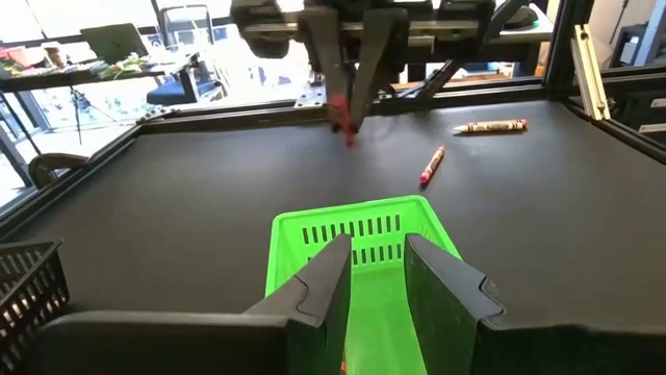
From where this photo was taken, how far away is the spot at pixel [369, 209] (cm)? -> 24.6
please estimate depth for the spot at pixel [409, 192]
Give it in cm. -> 36.7
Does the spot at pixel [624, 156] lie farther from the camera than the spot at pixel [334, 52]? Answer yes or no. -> Yes
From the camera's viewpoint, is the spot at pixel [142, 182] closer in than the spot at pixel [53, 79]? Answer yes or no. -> Yes
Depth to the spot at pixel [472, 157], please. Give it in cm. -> 41.8
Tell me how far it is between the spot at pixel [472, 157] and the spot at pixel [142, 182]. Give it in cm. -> 42.9
